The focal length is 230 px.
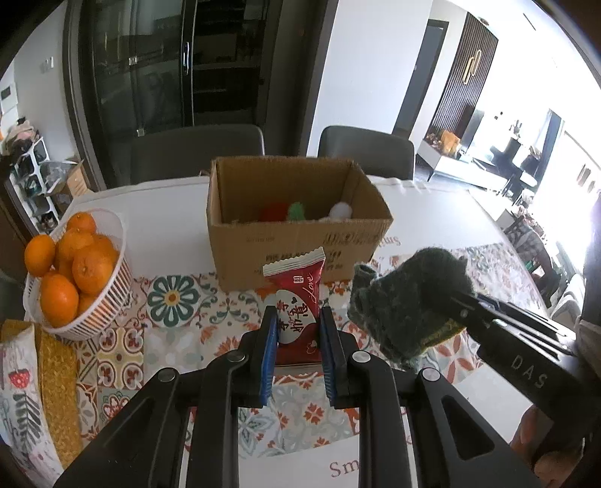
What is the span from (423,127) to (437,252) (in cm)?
298.8

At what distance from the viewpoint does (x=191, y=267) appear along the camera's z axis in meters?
0.368

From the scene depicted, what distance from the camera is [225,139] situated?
1.656 feet

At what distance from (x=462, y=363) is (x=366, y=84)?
4.765ft

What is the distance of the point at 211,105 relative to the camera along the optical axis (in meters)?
2.436

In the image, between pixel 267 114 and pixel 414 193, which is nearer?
pixel 414 193

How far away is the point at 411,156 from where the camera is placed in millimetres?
692

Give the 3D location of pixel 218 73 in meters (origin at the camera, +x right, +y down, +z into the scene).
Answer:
(-0.992, -2.286, 2.103)

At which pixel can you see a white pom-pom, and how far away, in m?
(340, 211), 0.392 m

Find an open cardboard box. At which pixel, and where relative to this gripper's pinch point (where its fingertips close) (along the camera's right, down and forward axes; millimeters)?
[300, 240], offset (4, -52, 146)

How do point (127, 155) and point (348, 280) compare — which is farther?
point (127, 155)

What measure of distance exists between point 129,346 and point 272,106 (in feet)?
5.123

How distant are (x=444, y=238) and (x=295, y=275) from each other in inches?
22.32

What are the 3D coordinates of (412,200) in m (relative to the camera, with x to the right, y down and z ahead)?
(0.338, -0.163, 0.609)

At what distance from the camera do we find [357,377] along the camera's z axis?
72 millimetres

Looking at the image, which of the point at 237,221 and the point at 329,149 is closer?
the point at 237,221

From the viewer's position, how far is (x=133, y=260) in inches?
13.85

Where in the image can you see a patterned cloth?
(21, 389)

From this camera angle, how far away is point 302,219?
39.3 centimetres

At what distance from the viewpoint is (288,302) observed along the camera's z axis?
0.111 m
